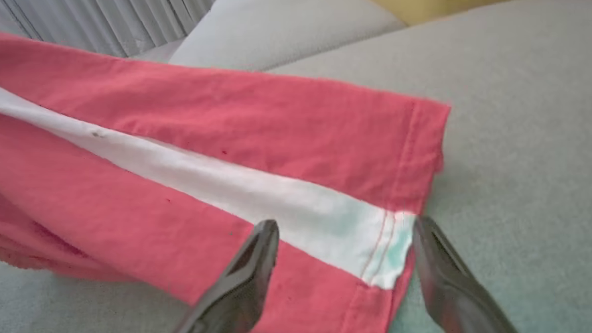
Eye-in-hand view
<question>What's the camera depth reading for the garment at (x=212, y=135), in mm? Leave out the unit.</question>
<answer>197</answer>
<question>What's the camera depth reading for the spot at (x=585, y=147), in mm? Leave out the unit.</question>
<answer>176</answer>
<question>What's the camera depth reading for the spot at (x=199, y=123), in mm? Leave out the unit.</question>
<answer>201</answer>
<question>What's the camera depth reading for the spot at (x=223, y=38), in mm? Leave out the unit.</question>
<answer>798</answer>
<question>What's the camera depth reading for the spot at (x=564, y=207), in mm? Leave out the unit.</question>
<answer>152</answer>
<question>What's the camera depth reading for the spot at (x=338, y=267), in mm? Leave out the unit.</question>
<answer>156</answer>
